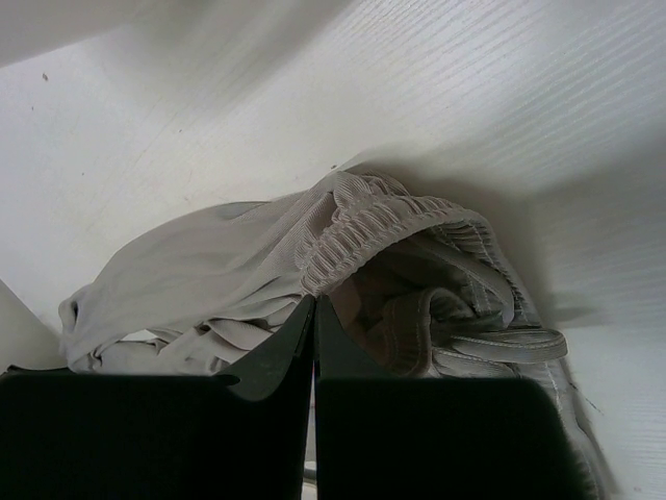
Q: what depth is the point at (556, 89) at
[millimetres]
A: 150 mm
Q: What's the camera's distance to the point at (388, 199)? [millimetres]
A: 185 mm
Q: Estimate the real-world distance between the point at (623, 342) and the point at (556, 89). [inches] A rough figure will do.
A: 5 in
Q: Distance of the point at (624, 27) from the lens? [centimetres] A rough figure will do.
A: 13 cm
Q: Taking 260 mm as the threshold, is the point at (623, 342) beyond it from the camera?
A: no
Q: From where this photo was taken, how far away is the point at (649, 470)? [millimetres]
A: 226 mm
